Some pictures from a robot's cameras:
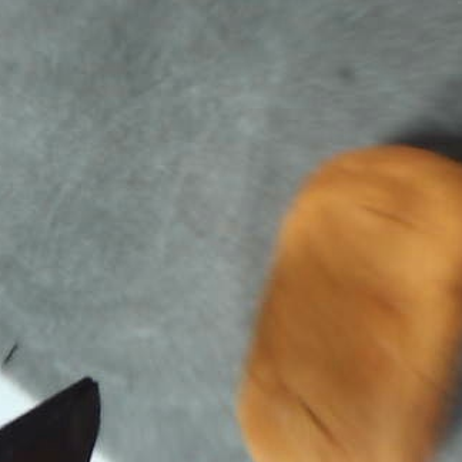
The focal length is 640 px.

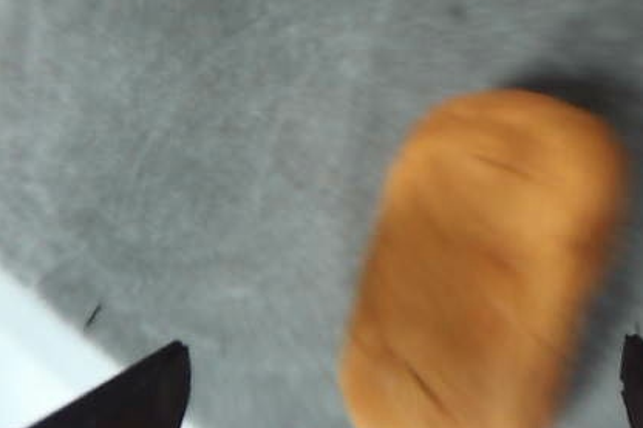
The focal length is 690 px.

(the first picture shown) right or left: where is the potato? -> right
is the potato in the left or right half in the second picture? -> right
